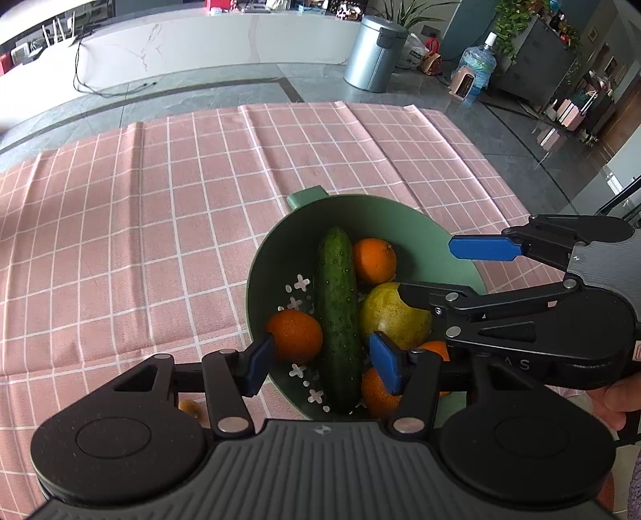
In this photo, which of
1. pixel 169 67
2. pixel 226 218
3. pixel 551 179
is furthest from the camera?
pixel 551 179

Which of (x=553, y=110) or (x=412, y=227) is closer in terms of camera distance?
(x=412, y=227)

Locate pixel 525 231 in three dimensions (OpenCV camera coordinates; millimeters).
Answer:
(130, -23, 159)

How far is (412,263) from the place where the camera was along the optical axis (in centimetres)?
28.0

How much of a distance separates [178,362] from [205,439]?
192 mm

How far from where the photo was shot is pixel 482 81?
1.678 metres

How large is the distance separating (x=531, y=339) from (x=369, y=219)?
185 millimetres

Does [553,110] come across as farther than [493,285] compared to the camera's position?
Yes

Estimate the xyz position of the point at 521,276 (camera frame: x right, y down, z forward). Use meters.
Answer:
(0.289, 0.013, 0.364)

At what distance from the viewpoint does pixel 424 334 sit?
226mm

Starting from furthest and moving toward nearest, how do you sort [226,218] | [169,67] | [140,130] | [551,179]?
[551,179], [169,67], [140,130], [226,218]

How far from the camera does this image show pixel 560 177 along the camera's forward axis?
65.07 inches

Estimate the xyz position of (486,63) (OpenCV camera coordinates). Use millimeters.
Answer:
(1211, -1507, 1571)

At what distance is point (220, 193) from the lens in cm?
31.4

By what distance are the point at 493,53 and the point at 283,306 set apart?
8.425ft

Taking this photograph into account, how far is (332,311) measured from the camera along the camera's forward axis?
0.745ft

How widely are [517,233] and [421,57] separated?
214.7 cm

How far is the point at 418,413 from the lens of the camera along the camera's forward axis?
0.064 metres

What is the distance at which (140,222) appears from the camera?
0.272 metres

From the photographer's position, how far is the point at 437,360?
0.092 meters

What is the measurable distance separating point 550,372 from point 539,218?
125 millimetres

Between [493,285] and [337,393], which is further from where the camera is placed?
[493,285]

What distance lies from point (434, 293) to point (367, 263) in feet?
0.322
